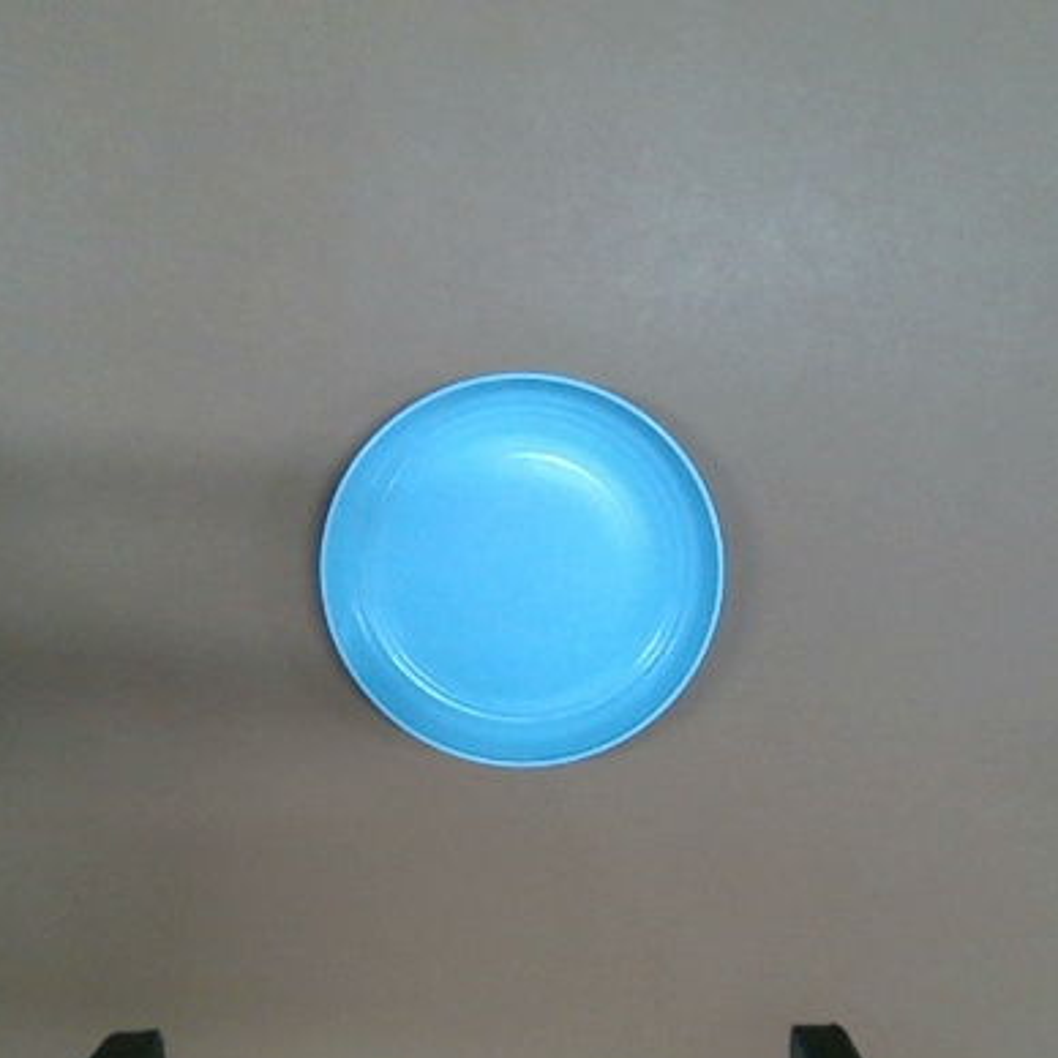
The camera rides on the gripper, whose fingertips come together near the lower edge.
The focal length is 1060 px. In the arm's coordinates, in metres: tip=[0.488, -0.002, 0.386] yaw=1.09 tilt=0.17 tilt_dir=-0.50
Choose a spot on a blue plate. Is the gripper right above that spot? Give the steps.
Blue plate: pixel (524, 533)
Going straight down, the gripper lands at: (523, 565)
Error right in the picture ≈ 0.001 m
Error up in the picture ≈ 0.016 m
Picture right, in the arm's axes = (cos(yaw), sin(yaw)) = (cos(1.09), sin(1.09)) = (0.462, 0.887)
Picture up, in the arm's axes = (-sin(yaw), cos(yaw)) = (-0.887, 0.462)
Move = error right · picture right + error up · picture up = 0.001 · (0.462, 0.887) + 0.016 · (-0.887, 0.462) = (-0.014, 0.008) m
Goal = tip + move = (0.488, -0.002) + (-0.014, 0.008) = (0.474, 0.006) m
Distance to move = √((-0.014)² + 0.008²) = 0.016 m
Lined up (within 0.02 m)? 0.016 < 0.02, so yes
